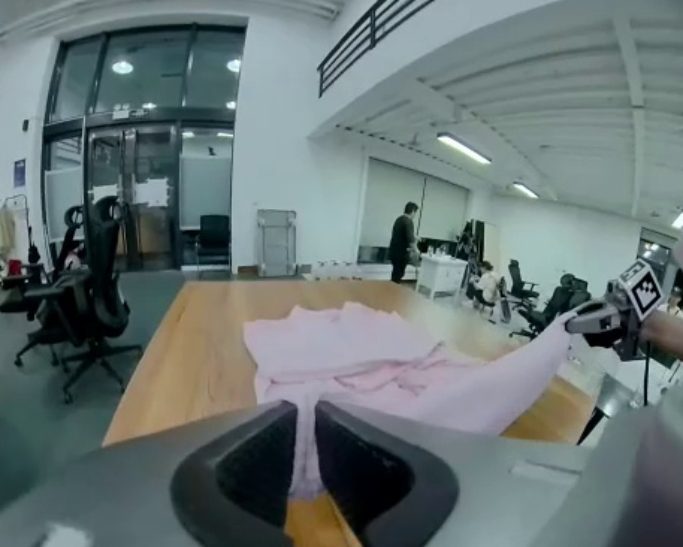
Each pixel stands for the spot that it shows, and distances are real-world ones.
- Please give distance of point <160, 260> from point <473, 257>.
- about 6.82 m
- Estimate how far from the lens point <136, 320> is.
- about 1.70 m
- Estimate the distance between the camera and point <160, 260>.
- about 3.14 m
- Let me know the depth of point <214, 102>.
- about 2.93 m
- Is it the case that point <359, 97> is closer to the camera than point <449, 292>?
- yes
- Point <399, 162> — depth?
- about 4.49 m
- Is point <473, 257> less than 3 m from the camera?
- no
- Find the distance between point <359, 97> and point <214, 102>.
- about 2.61 m
